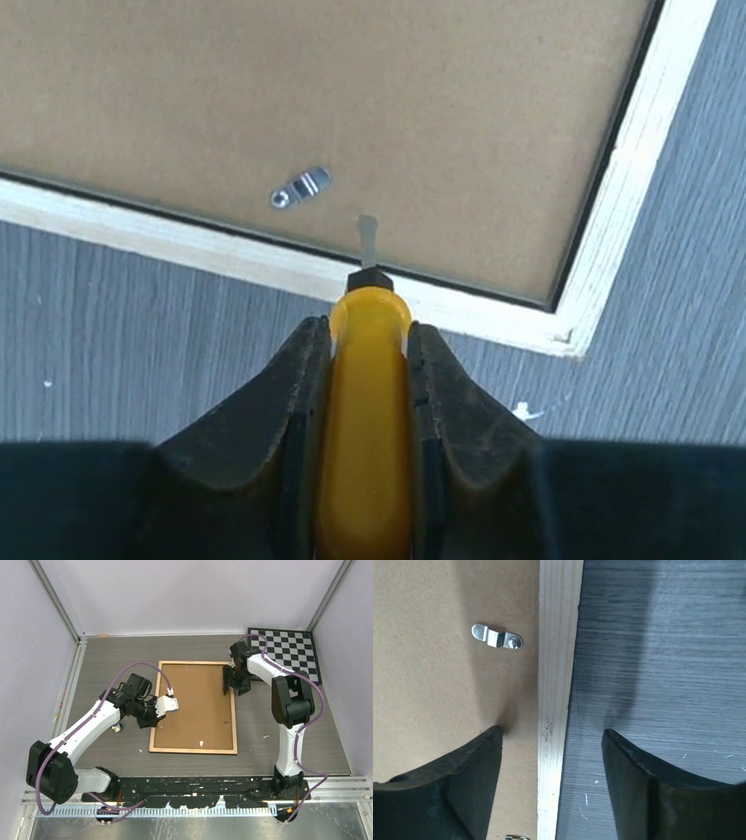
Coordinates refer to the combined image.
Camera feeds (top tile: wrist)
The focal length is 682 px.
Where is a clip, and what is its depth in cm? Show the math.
Position in the image: (302, 186)
Endpoints: (272, 207), (328, 171)
Size in pixels = √((328 - 272)² + (207 - 171)²) = 67 px
Physical size ≈ 2.4 cm
Distance = focal length · physical size / size in pixels = 682 · 2.4 / 67 = 24.4 cm
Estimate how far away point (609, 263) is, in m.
0.228
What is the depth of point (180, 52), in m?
0.223
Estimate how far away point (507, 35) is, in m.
0.217
